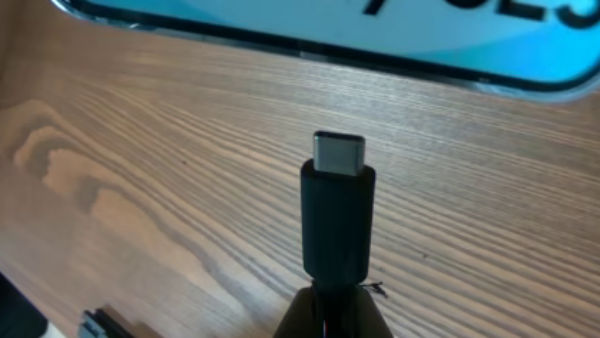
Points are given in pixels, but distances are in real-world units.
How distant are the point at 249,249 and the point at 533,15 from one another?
1.232 ft

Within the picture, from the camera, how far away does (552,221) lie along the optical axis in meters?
0.268

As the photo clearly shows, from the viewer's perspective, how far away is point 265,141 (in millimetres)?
407

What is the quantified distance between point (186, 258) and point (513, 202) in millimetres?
299

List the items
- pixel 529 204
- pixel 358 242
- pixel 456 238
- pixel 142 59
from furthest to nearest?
pixel 142 59 → pixel 456 238 → pixel 529 204 → pixel 358 242

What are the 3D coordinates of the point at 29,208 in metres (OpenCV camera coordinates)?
(-0.353, 0.051, 0.639)

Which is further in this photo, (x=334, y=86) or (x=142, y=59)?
(x=142, y=59)

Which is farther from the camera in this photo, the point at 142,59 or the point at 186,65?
the point at 142,59

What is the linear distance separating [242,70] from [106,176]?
22.1 centimetres

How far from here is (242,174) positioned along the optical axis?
0.419 m

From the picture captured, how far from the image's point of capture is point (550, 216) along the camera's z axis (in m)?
0.268

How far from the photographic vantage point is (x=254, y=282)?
15.73 inches

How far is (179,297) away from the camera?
1.482 feet

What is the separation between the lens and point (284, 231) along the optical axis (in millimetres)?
386

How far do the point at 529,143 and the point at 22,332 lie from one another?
7.491ft

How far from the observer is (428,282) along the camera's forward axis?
31.0 centimetres

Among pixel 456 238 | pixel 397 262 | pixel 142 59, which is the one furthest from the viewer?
pixel 142 59

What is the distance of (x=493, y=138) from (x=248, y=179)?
211mm

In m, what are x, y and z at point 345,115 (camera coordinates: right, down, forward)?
(0.036, -0.042, 0.360)

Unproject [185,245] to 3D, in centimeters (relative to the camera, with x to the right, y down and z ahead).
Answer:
(-10.7, 7.2, 45.3)

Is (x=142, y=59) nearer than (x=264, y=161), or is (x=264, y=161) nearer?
(x=264, y=161)

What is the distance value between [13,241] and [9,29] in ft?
1.064

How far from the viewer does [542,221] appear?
0.889 ft
